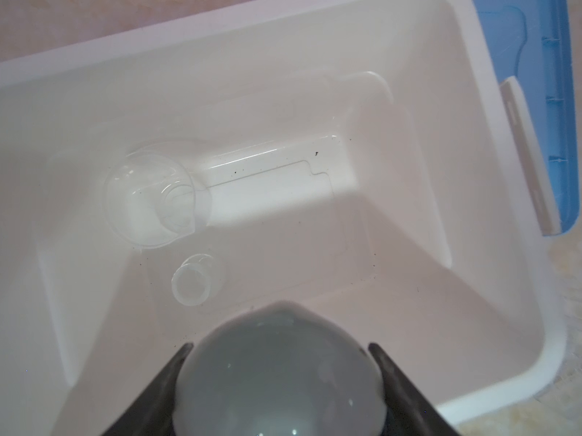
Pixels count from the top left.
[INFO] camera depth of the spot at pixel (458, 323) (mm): 183
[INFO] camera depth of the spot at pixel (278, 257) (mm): 296
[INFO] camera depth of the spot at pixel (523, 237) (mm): 143
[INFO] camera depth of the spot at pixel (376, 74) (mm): 210
